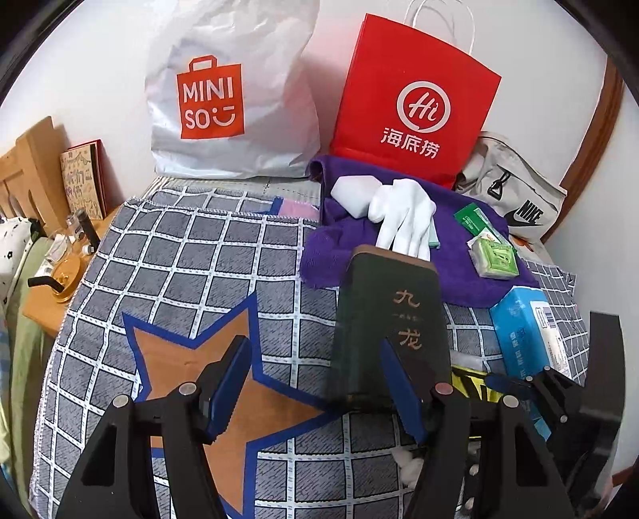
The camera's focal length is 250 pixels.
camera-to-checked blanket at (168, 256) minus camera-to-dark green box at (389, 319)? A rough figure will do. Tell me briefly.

7 cm farther.

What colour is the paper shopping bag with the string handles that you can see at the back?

Red

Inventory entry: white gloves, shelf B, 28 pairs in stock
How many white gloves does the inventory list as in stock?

28 pairs

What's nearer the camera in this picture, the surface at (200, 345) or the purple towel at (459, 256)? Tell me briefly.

The surface at (200, 345), I think.

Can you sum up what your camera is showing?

Your black gripper arms reach over a checked blanket with a star on it, where shopping bags, a towel, gloves and several packages are laid out.

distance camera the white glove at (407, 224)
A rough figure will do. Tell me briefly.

25 cm or so.

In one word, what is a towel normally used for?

Drying

